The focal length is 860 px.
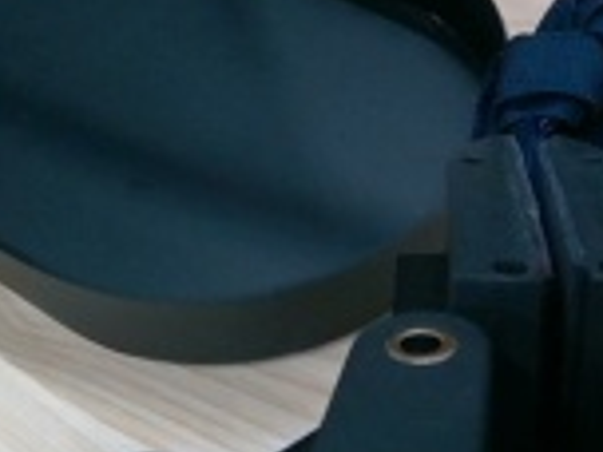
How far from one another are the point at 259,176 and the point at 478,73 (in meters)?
0.076

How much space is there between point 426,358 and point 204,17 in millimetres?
247

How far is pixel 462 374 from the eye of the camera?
0.223 ft

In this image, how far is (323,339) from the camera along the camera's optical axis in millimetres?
215

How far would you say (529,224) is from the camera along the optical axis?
3.46 inches

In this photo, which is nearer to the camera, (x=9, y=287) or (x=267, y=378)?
(x=267, y=378)

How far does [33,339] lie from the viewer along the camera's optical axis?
0.232 metres

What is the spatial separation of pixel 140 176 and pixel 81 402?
70 mm

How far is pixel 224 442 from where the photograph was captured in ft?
0.677

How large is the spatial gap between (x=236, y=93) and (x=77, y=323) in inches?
3.55

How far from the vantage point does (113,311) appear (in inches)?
8.12

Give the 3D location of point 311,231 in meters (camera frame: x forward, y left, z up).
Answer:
(0.239, -0.004, -0.001)

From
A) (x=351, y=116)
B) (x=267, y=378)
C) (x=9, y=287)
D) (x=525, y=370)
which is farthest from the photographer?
(x=351, y=116)

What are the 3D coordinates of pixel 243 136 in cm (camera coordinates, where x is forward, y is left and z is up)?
(26.4, 1.6, 2.7)

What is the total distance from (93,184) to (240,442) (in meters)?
0.094

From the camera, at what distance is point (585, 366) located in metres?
0.077

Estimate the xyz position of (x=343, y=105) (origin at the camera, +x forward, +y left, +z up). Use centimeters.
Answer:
(26.8, -1.4, 3.8)

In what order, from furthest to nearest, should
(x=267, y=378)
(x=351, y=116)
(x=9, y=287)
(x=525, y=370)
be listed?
(x=351, y=116), (x=9, y=287), (x=267, y=378), (x=525, y=370)

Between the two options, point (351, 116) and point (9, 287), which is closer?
point (9, 287)

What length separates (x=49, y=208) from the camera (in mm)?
257

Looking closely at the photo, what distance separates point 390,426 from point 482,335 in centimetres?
1.4

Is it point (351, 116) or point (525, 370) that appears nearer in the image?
point (525, 370)

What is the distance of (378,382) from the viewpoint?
0.225 feet
